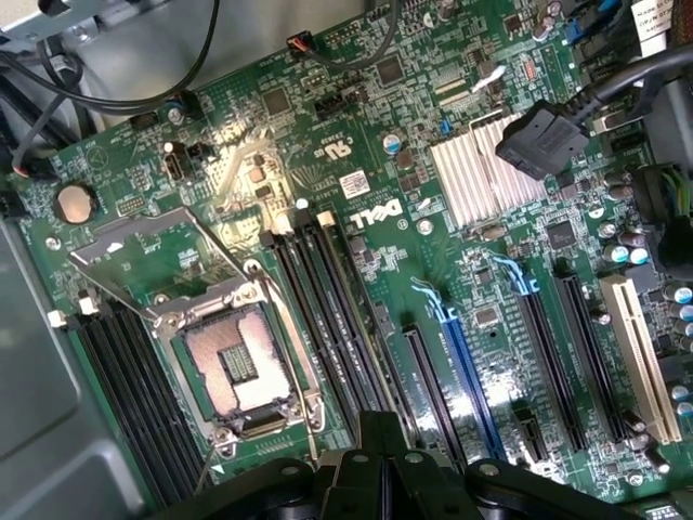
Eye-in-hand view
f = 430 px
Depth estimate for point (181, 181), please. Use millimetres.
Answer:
approx. 227 mm
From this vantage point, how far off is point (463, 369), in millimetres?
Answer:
approx. 223 mm
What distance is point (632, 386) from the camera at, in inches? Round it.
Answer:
approx. 9 in
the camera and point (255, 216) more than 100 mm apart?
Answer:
yes
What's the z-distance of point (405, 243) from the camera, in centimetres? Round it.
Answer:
approx. 22 cm
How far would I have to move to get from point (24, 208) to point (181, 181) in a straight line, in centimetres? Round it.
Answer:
approx. 9 cm
